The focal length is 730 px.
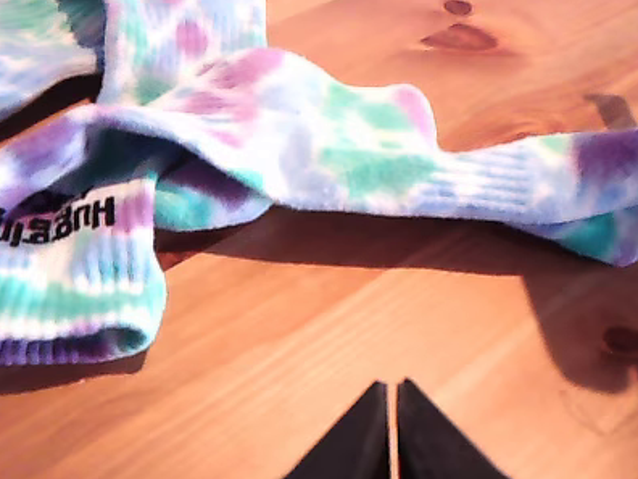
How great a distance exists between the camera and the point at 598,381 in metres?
0.252

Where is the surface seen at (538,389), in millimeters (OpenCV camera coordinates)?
(76, 52, 248)

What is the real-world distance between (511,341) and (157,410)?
0.407ft

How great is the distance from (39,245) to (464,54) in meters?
0.220

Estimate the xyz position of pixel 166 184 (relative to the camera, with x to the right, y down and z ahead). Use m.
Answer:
(-0.053, -0.019, 0.259)

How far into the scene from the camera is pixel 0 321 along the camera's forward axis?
0.730ft

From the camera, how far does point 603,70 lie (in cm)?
36.3

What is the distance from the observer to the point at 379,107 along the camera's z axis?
289 mm

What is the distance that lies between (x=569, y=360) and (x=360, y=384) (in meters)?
0.078

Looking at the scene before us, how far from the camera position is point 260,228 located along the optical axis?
0.280 metres

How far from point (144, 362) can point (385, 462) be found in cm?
14.5

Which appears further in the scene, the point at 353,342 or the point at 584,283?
the point at 584,283

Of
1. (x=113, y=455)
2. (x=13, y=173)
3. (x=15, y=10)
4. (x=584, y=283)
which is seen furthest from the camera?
(x=15, y=10)

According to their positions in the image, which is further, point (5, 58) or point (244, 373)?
point (5, 58)

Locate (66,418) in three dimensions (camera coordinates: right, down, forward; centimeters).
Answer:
(-7.6, 5.5, 22.8)

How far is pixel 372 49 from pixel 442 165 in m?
0.121

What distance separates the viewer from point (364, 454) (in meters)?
0.101

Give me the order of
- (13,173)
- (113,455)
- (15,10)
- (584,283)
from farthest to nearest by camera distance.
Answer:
(15,10) > (584,283) > (13,173) > (113,455)

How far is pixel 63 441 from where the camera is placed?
224 millimetres

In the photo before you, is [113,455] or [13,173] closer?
[113,455]

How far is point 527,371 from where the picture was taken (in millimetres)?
252

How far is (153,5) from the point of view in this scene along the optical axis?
303mm

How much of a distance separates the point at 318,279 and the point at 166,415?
0.236 feet
